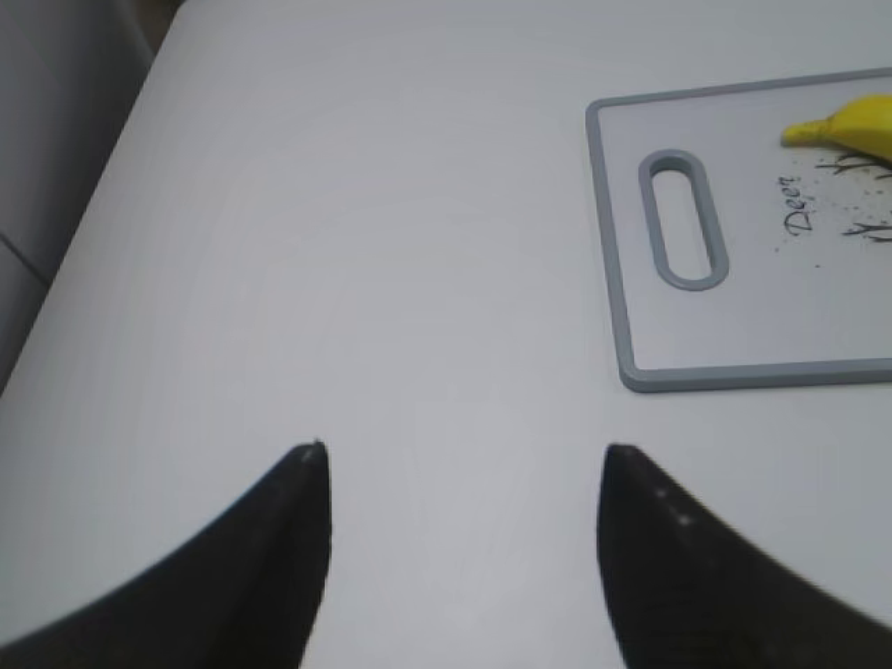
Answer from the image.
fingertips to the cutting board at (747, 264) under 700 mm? yes
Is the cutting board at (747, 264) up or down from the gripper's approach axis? down
